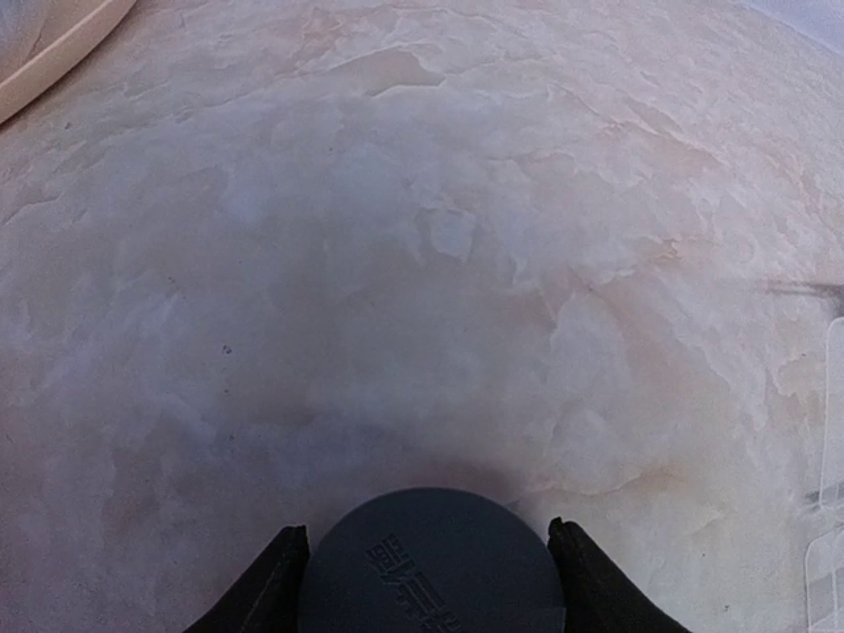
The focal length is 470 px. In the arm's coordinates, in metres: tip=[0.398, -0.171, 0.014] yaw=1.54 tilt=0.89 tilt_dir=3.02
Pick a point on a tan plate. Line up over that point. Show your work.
Tan plate: at (77, 25)
Where the gripper would land: (429, 547)
Error right in the image ~ -0.144 m
Error up in the image ~ 0.173 m
Image right, in the arm's axes = (cos(yaw), sin(yaw)) = (cos(1.54), sin(1.54)) = (0.031, 1.000)
Image up, in the arm's axes = (-sin(yaw), cos(yaw)) = (-1.000, 0.031)
Move = error right * image right + error up * image up = -0.144 * (0.031, 1.000) + 0.173 * (-1.000, 0.031) = (-0.177, -0.139) m
New position = tip + move = (0.398, -0.171) + (-0.177, -0.139) = (0.221, -0.310) m
Distance to move = sqrt((-0.177)**2 + (-0.139)**2) = 0.225 m
Lined up before the move (within 0.02 m)? 0.225 >= 0.02, so no
